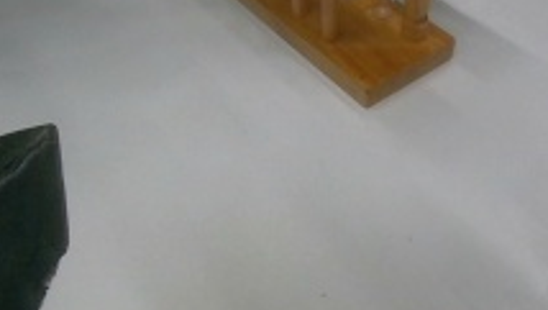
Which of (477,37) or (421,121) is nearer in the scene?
(421,121)

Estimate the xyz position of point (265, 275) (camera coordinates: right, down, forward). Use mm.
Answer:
(-4, 51, 243)

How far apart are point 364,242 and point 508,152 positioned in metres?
0.091

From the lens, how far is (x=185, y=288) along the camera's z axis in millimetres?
242

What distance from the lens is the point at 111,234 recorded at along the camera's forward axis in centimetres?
26.1

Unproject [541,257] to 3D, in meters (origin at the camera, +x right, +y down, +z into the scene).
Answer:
(0.115, 0.044, 0.241)

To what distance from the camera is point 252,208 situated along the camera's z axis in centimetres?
26.5

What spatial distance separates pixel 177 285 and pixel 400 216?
104 millimetres

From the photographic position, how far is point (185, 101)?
0.314 metres

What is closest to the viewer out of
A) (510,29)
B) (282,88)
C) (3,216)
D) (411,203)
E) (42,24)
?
(3,216)

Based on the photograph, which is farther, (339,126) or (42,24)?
(42,24)

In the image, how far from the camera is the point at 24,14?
376mm

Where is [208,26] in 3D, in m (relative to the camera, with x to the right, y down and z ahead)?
(-0.042, -0.083, 0.356)

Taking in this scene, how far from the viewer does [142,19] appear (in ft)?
1.197

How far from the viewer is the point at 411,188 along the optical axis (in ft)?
0.879

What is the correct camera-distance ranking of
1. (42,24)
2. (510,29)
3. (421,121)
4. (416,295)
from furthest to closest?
(42,24) > (510,29) > (421,121) > (416,295)

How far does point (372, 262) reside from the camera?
0.244 m

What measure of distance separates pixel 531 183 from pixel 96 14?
11.30 inches

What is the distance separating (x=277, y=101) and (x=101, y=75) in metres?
0.109

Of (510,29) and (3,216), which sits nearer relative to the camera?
(3,216)

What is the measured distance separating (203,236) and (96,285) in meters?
0.050

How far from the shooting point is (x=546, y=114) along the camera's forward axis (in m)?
0.293

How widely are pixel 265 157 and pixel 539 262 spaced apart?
0.438 feet
